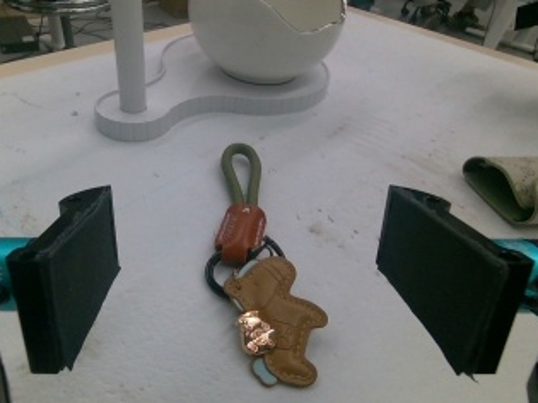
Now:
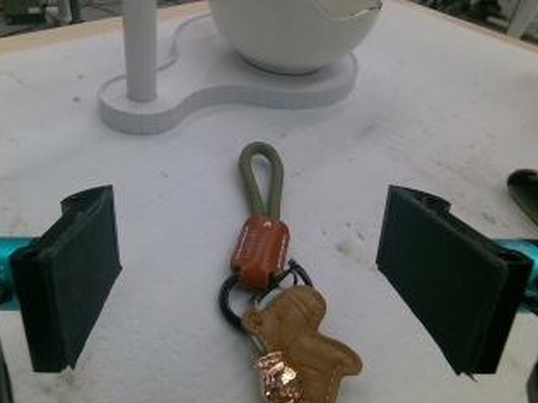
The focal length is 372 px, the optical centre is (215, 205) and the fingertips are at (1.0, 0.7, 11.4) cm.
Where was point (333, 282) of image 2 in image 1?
[306, 257]
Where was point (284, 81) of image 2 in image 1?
[262, 90]
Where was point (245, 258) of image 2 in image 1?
[226, 238]
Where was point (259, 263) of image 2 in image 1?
[239, 242]
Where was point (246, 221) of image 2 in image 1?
[228, 209]
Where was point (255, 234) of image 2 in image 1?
[235, 218]
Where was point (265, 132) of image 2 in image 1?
[245, 135]
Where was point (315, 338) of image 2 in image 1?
[287, 299]
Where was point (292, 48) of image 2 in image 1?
[267, 60]
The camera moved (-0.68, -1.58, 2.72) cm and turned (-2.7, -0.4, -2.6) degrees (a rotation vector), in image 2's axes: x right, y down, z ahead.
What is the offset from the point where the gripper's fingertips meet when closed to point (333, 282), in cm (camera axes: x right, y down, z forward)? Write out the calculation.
In image 1: (306, 257)
Lens distortion: small
With the camera's turn undone = (306, 257) rotated by (2.7, 0.4, 2.6) degrees = (306, 243)
Shift in y = 243 − 282 = -39 px
Pixels from centre = 243 − 205 = 38 px
Depth = (focal length × move down − pixels from centre × move ahead) ÷ shift = (372 × (-1.58) − 38 × 2.72) ÷ (-39) = (-587.76 − 103.36) ÷ (-39) = -691.12 ÷ (-39) = 17.7 cm
Right of the camera = (x − centre x) × depth ÷ focal length = (333 − 215) × 17.7 ÷ 372 = 5.6 cm
Down from the camera = (y − centre y) × depth ÷ focal length = (282 − 205) × 17.7 ÷ 372 = 3.7 cm
Offset = (right, down, depth) − fingertips = (5.6, 3.7, 17.7) − (1.0, 0.7, 11.4) = (4.6, 3.0, 6.3) cm
Between the fingers? no
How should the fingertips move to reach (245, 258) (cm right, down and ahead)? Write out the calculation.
In image 1: (226, 238)
Lens distortion: small
With the camera's turn undone = (226, 238) rotated by (2.7, 0.4, 2.6) degrees = (227, 221)
Shift in y = 221 − 258 = -37 px
Pixels from centre = 221 − 205 = 16 px
Depth = (focal length × move down − pixels from centre × move ahead) ÷ shift = (372 × (-1.58) − 16 × 2.72) ÷ (-37) = (-587.76 − 43.52) ÷ (-37) = -631.28 ÷ (-37) = 17.1 cm
Right of the camera = (x − centre x) × depth ÷ focal length = (245 − 215) × 17.1 ÷ 372 = 1.4 cm
Down from the camera = (y − centre y) × depth ÷ focal length = (258 − 205) × 17.1 ÷ 372 = 2.4 cm
Offset = (right, down, depth) − fingertips = (1.4, 2.4, 17.1) − (1.0, 0.7, 11.4) = (0.4, 1.7, 5.7) cm
Between the fingers? no
